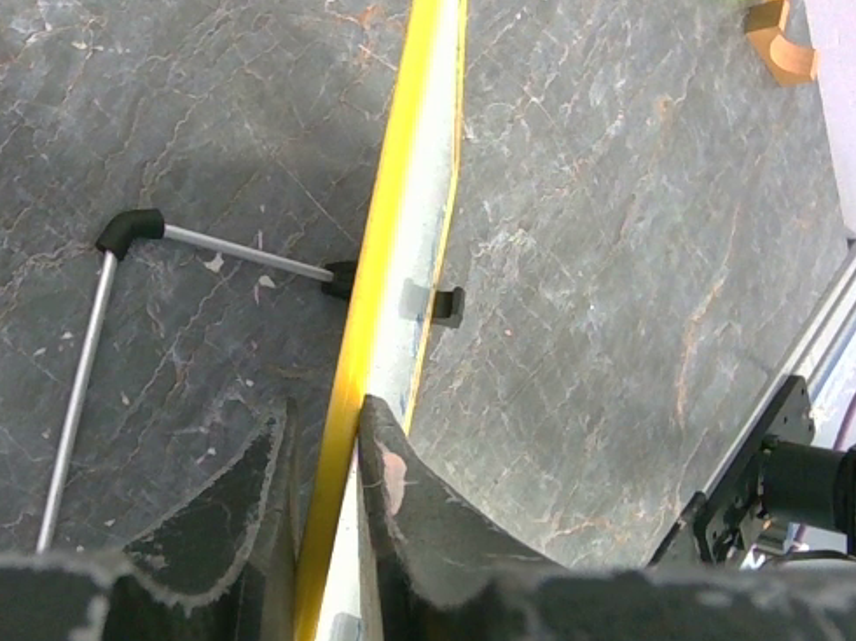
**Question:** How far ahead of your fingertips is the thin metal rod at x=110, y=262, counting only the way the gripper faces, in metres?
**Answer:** Roughly 0.108 m ahead of the tips.

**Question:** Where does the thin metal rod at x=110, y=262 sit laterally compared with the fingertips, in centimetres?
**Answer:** Just about 7.9 cm left.

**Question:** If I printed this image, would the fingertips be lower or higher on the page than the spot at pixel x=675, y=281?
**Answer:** In the image, the fingertips appear lower than the spot at pixel x=675, y=281.

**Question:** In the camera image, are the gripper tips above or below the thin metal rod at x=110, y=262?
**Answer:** In the camera image, the gripper tips are below the thin metal rod at x=110, y=262.

